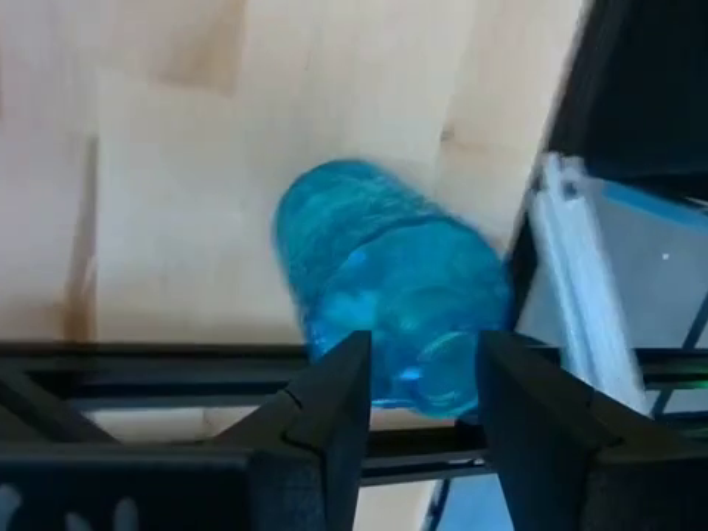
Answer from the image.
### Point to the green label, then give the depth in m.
I don't see the green label anywhere in the frame.

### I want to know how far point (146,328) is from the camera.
0.21 m

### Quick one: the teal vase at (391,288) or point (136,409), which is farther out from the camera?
point (136,409)

